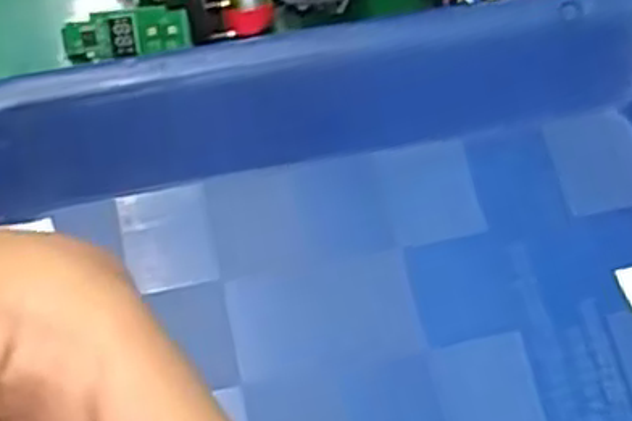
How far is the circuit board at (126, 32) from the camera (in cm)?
31.5
